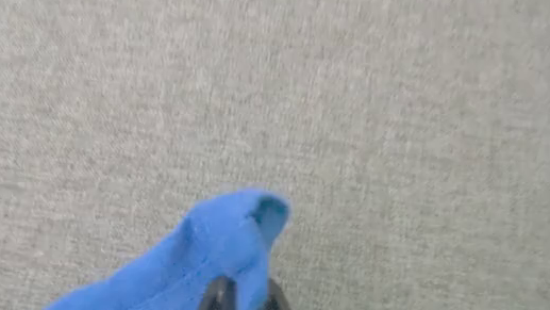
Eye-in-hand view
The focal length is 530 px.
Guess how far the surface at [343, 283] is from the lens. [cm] 13.7 centimeters
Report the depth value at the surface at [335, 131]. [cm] 15.9 centimeters
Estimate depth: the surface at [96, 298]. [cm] 13.1 centimeters
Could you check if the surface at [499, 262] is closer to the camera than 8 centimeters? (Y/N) N
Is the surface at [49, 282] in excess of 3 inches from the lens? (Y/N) Y
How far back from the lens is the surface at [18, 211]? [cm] 14.5 centimeters
